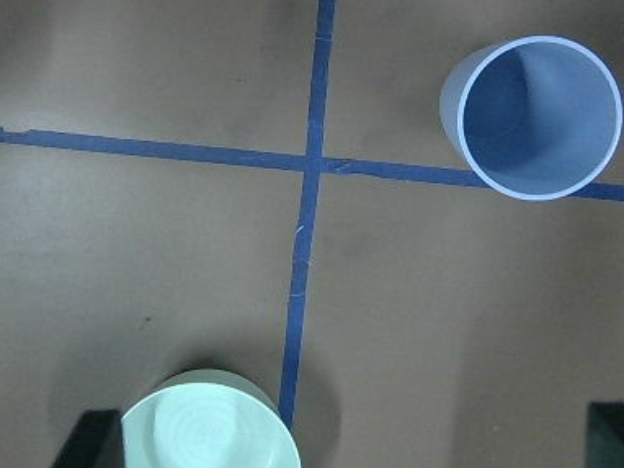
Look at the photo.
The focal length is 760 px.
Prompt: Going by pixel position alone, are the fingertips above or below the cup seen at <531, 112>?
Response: In the camera image, the fingertips are below the cup seen at <531, 112>.

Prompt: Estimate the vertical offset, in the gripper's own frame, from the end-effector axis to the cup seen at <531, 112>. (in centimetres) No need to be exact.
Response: It's 5 cm up in the gripper's frame.

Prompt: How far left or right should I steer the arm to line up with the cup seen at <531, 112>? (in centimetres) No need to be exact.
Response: 13 cm right, roughly.

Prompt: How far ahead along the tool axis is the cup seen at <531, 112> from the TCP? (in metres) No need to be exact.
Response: Close to 0.30 m.

